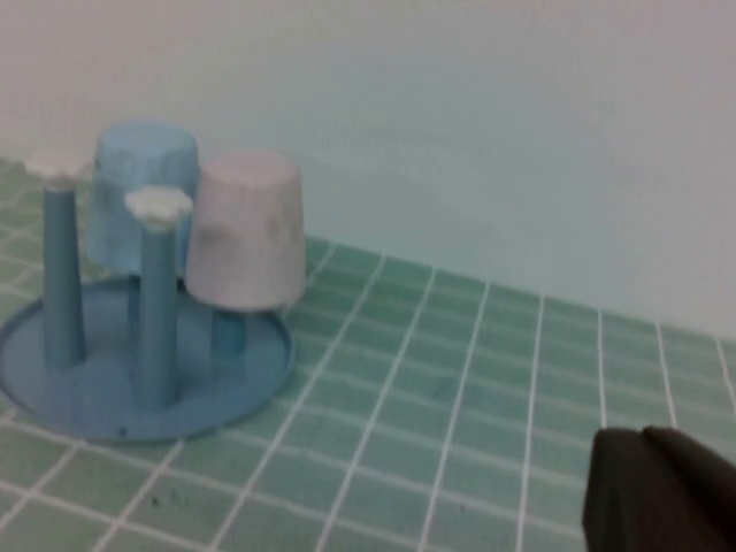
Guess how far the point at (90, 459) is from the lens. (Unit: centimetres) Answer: 39.1 cm.
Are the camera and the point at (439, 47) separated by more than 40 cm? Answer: Yes.
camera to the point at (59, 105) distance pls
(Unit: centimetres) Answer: 65.8 cm.
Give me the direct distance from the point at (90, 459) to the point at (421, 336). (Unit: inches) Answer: 9.9 in.
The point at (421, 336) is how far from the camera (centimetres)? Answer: 53.4 cm.
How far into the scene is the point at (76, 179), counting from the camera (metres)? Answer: 0.394 m.
